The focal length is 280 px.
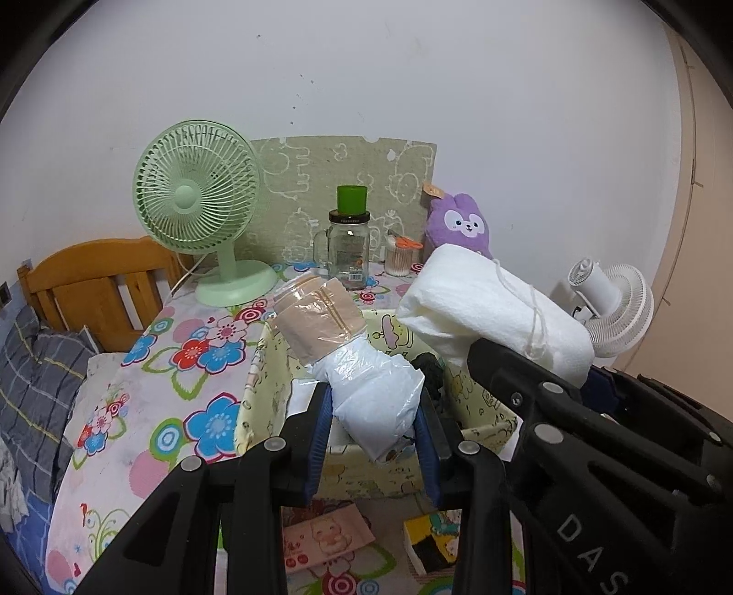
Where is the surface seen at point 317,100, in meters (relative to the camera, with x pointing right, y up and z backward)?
(-0.105, 0.443, -0.432)

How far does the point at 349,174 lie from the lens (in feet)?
1.755

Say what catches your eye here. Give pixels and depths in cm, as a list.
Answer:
- green lid (352, 201): 44.4 cm
- green desk fan (197, 215): 33.1 cm
- purple plush rabbit (461, 224): 52.0 cm
- small colourful packet (435, 545): 15.9 cm
- open yellow fabric box (250, 403): 18.3 cm
- plastic-wrapped roll (353, 362): 11.8 cm

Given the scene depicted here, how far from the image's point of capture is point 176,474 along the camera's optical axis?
57mm

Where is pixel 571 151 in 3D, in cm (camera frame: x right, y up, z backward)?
(54.2, 45.1, -50.6)

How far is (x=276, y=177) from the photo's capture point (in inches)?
20.39

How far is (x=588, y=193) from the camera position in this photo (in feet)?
1.877

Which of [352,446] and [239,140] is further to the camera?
[239,140]

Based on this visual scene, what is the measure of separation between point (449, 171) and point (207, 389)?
612 millimetres

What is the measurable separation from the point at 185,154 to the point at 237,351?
0.294 metres

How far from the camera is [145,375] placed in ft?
0.993

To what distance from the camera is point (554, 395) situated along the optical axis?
0.211 ft

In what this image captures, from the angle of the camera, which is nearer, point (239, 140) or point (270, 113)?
point (239, 140)

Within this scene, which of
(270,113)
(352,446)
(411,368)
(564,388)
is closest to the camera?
(564,388)

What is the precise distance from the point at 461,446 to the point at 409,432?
0.106ft

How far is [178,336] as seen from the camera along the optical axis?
0.382 m

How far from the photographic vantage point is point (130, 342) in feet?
2.073

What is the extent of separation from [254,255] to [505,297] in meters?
0.616
